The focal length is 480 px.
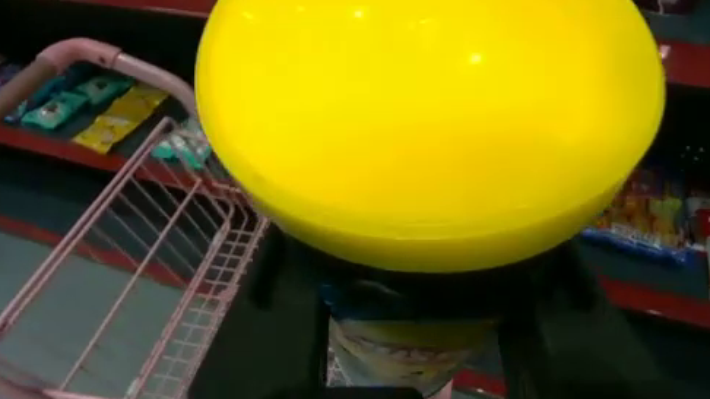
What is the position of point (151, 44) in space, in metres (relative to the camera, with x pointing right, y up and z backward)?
(-0.497, 0.379, -1.161)

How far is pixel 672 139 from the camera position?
0.861 metres

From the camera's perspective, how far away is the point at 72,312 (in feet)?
4.737

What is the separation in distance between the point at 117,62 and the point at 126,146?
462 mm

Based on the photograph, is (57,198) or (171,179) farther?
(57,198)

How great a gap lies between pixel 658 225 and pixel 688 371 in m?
0.480

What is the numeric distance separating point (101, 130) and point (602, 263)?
1.062 m

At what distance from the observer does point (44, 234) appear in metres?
1.575

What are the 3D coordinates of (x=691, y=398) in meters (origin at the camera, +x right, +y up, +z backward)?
(0.717, -0.422, -0.991)

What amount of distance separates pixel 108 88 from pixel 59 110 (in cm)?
12.3

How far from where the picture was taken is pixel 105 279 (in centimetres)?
149.8

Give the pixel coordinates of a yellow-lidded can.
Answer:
(430, 86)

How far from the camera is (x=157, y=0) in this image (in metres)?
0.685

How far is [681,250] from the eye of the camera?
29.12 inches

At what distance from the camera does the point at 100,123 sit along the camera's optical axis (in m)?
1.099

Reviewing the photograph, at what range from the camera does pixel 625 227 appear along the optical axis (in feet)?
2.530
